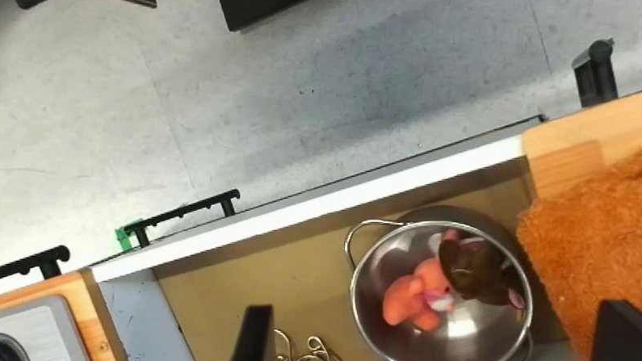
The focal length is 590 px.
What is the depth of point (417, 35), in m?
0.869
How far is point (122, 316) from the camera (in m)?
0.470
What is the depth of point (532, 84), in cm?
83.8
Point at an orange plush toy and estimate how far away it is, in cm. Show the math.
Location: (417, 297)
Endpoints: (389, 323), (447, 282)
Size in the image = √((447 - 389)² + (323 - 282)²) = 71 px
Physical size ≈ 5.2 cm
Distance from the camera = focal length · physical size / size in the image = 590 · 5.2 / 71 = 43.2 cm
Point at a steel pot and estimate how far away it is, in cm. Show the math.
Location: (471, 347)
Endpoints: (353, 310), (526, 277)
Size in the image = √((526 - 353)² + (310 - 277)²) = 176 px
Physical size ≈ 12.0 cm
Distance from the camera = focal length · physical size / size in the image = 590 · 12.0 / 176 = 40.2 cm
